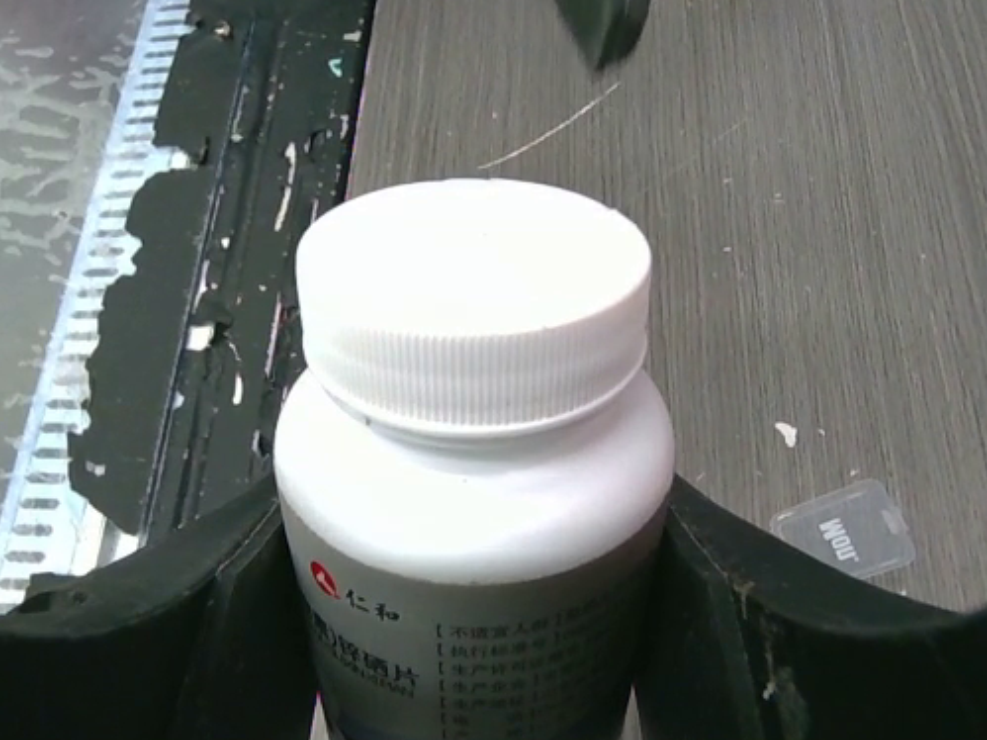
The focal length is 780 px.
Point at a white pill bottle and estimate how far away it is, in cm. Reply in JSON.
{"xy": [473, 438], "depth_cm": 8.2}
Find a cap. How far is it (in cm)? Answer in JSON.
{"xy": [473, 307], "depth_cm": 7.9}
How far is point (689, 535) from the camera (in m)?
0.096
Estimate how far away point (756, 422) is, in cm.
30.0
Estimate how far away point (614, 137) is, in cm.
35.8
